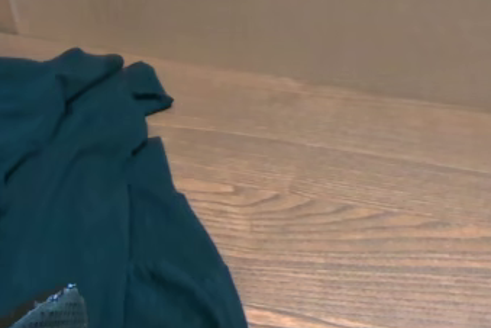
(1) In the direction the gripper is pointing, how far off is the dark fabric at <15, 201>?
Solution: 20.8 centimeters
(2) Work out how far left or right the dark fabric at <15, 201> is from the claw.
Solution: Left by 20.9 centimeters
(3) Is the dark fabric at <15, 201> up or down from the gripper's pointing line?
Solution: Down
